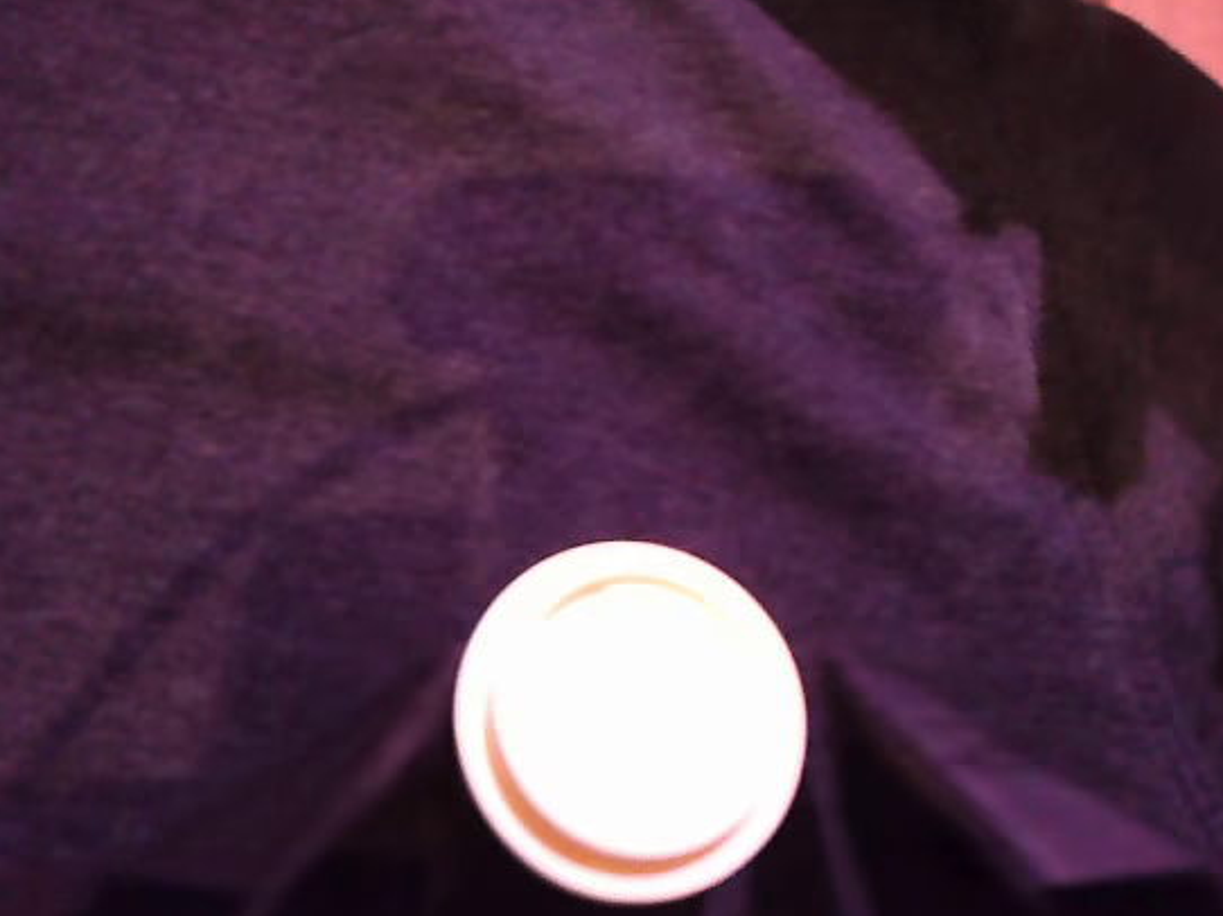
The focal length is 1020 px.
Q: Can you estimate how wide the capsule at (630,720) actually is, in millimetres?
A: 36 millimetres.
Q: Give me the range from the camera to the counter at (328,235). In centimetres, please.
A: 16.4 centimetres.
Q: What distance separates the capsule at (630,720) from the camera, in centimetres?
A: 10.1 centimetres.
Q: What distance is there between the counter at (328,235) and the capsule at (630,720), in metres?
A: 0.100 metres.
